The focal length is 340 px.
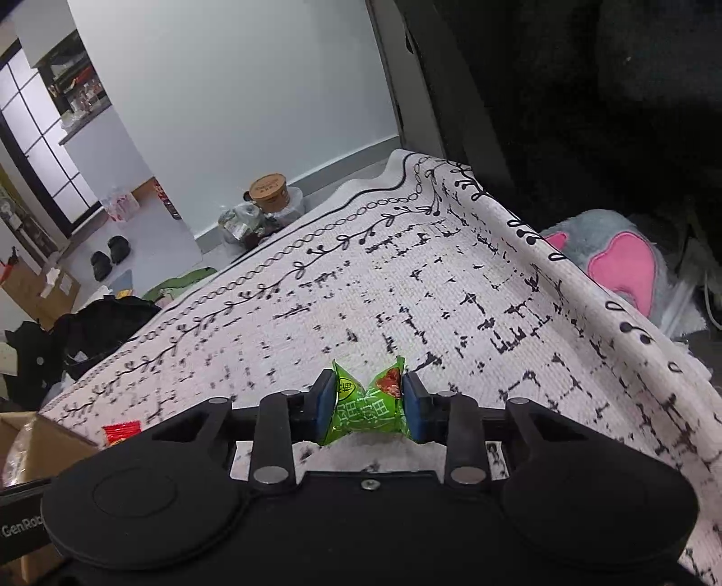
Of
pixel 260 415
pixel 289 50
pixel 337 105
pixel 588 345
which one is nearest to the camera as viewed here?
pixel 260 415

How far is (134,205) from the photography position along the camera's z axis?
1.74m

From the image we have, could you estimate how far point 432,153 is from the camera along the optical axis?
112.3cm

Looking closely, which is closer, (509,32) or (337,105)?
(509,32)

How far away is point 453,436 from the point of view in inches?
2.87

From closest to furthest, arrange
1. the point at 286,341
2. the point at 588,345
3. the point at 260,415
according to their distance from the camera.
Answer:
1. the point at 260,415
2. the point at 588,345
3. the point at 286,341

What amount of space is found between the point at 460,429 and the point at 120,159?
2495 millimetres

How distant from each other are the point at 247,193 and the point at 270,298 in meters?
1.03

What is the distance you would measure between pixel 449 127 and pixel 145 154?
3.603ft

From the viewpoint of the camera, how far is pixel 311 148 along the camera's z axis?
1.17 m

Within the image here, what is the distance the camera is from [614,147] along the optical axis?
151 millimetres

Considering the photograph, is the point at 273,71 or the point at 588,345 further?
the point at 273,71

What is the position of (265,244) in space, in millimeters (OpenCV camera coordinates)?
(-106, -51, 325)

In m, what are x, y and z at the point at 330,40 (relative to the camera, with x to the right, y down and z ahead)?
(-0.137, -0.874, 0.903)

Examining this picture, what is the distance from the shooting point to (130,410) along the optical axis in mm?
239

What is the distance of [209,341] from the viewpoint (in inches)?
10.02

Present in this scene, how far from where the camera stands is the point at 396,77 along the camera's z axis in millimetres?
1031

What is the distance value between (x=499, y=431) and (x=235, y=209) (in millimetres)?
1127

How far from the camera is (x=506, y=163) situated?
184mm

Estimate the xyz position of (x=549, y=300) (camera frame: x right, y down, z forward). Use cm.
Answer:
(10.8, 0.3, 18.3)

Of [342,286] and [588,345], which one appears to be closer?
[588,345]

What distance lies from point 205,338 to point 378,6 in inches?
45.87

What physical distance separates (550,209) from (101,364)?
451 mm
